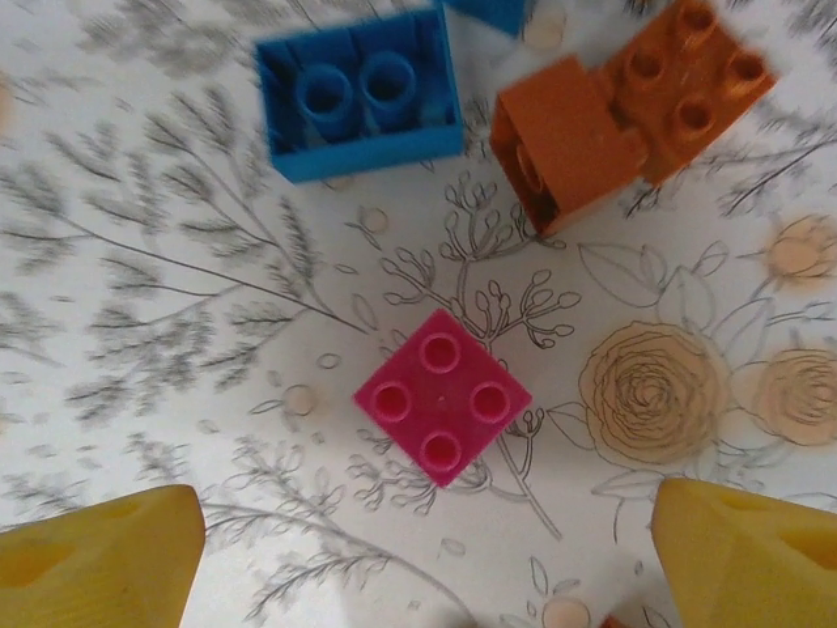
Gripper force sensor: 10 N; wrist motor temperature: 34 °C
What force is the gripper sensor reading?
The gripper force sensor is reading 10 N.

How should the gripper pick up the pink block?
Turn the gripper to line up with two opposite flat sides of the block, then squeeze gently.

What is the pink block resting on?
A white floral-patterned surface

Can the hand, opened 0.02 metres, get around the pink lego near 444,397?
No

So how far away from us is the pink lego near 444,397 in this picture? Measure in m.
Roughly 0.121 metres

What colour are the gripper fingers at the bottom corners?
Yellow

